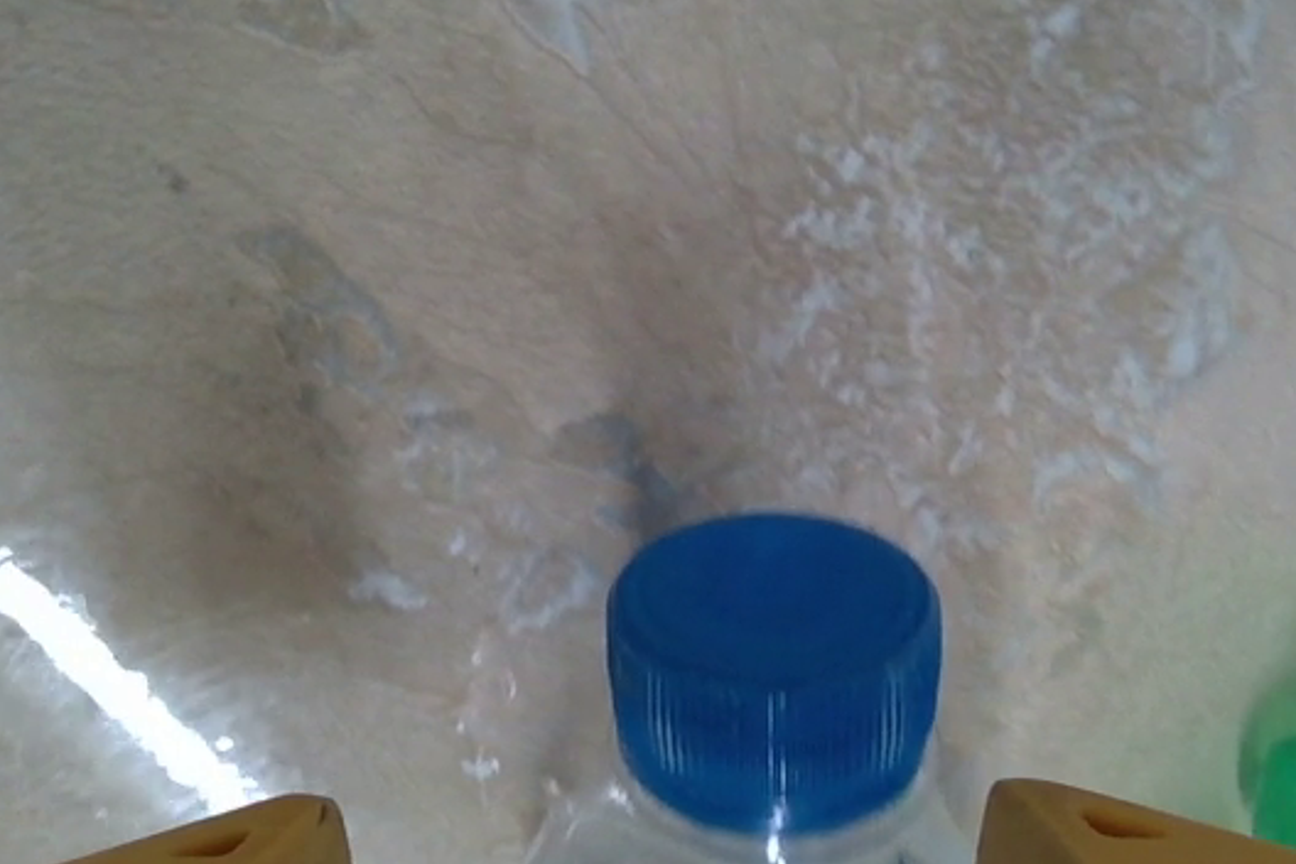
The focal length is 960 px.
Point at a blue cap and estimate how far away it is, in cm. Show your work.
Position in the image: (774, 639)
Endpoints: (609, 673), (938, 673)
Apparent size = 938 - 609 = 329 px
Real size ~ 3.0 cm
Distance from the camera = focal length * real size / apparent size = 960 * 3.0 / 329 = 8.8 cm
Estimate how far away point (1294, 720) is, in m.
0.177
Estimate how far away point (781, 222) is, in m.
0.103
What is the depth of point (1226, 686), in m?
0.166
